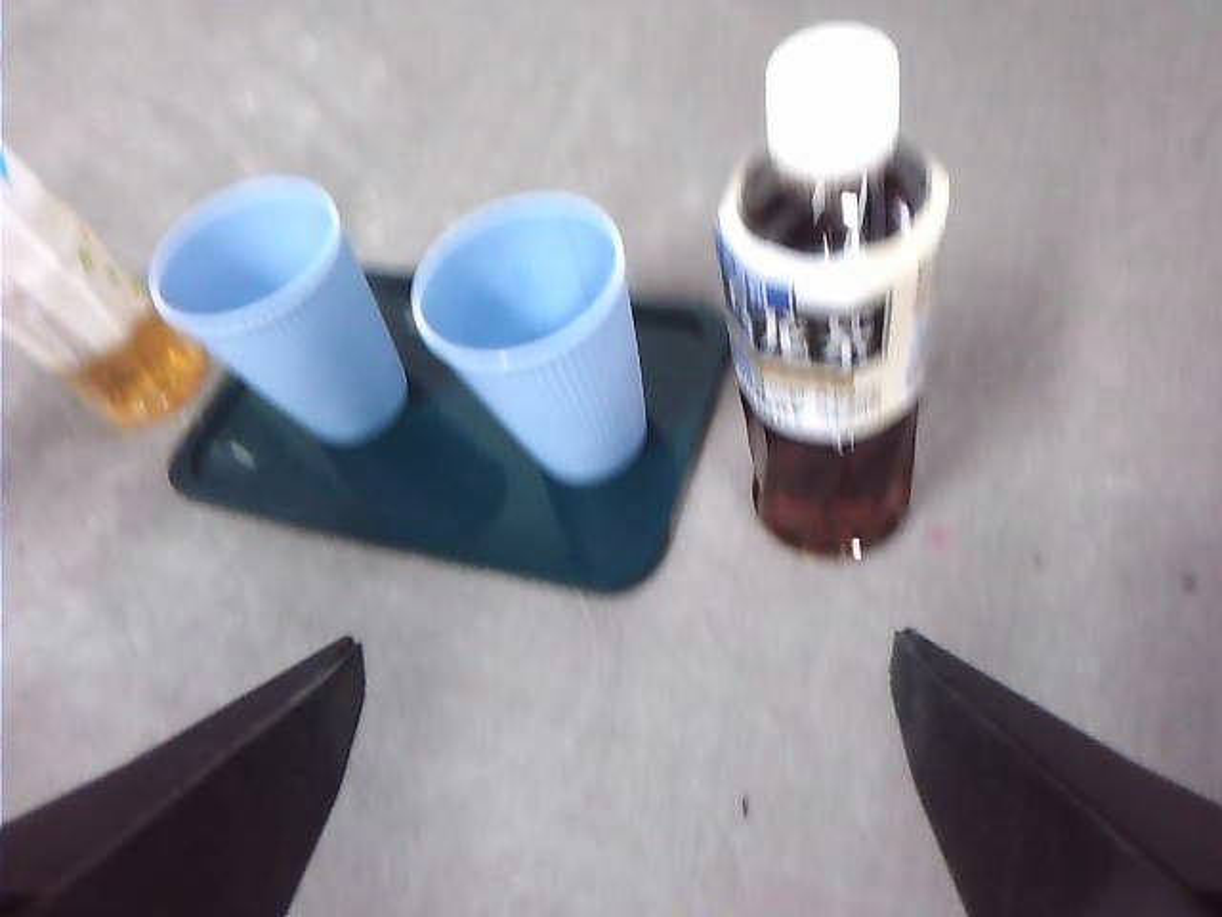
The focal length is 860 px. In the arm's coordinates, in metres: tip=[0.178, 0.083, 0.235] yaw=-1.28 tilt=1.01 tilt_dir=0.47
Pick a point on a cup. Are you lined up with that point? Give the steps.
Cup: pixel (256, 276)
Spot straight below the gripper: (792, 901)
Offset right in the picture ≈ -0.211 m
Offset up in the picture ≈ 0.254 m
Picture right, in the arm's axes = (cos(yaw), sin(yaw)) = (cos(-1.28), sin(-1.28)) = (0.287, -0.958)
Picture up, in the arm's axes = (-sin(yaw), cos(yaw)) = (0.958, 0.287)
Move = offset right × picture right + offset up × picture up = -0.211 × (0.287, -0.958) + 0.254 × (0.958, 0.287) = (0.183, 0.275) m
Goal = tip + move = (0.178, 0.083) + (0.183, 0.275) = (0.361, 0.358) m
Distance to move = √(0.183² + 0.275²) = 0.330 m
Lined up (within 0.02 m)? 0.330 ≥ 0.02, so no
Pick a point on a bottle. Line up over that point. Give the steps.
Bottle: pixel (829, 218)
Spot straight below the gripper: (792, 901)
Offset right in the picture ≈ 0.041 m
Offset up in the picture ≈ 0.124 m
Picture right, in the arm's axes = (cos(yaw), sin(yaw)) = (cos(-1.28), sin(-1.28)) = (0.287, -0.958)
Picture up, in the arm's axes = (-sin(yaw), cos(yaw)) = (0.958, 0.287)
Move = offset right × picture right + offset up × picture up = 0.041 × (0.287, -0.958) + 0.124 × (0.958, 0.287) = (0.131, -0.004) m
Goal = tip + move = (0.178, 0.083) + (0.131, -0.004) = (0.309, 0.079) m
Distance to move = √(0.131² + (-0.004)²) = 0.131 m
Lined up before the move (within 0.02 m)? 0.131 ≥ 0.02, so no
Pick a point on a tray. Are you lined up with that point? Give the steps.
Tray: pixel (443, 486)
Spot straight below the gripper: (792, 901)
Offset right in the picture ≈ -0.143 m
Offset up in the picture ≈ 0.177 m
Picture right, in the arm's axes = (cos(yaw), sin(yaw)) = (cos(-1.28), sin(-1.28)) = (0.287, -0.958)
Picture up, in the arm's axes = (-sin(yaw), cos(yaw)) = (0.958, 0.287)
Move = offset right × picture right + offset up × picture up = -0.143 × (0.287, -0.958) + 0.177 × (0.958, 0.287) = (0.129, 0.188) m
Goal = tip + move = (0.178, 0.083) + (0.129, 0.188) = (0.307, 0.271) m
Distance to move = √(0.129² + 0.188²) = 0.228 m
Lined up (within 0.02 m)? 0.228 ≥ 0.02, so no
